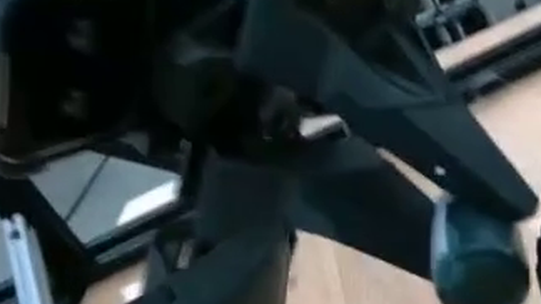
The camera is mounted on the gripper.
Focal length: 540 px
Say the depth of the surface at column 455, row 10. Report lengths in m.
About 2.053 m
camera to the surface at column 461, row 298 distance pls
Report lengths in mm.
About 100 mm
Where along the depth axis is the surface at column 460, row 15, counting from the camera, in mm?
About 2078 mm
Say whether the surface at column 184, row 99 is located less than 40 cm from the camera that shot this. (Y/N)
Y
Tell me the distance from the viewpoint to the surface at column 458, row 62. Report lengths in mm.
About 613 mm
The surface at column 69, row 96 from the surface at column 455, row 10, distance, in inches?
About 84.2 in
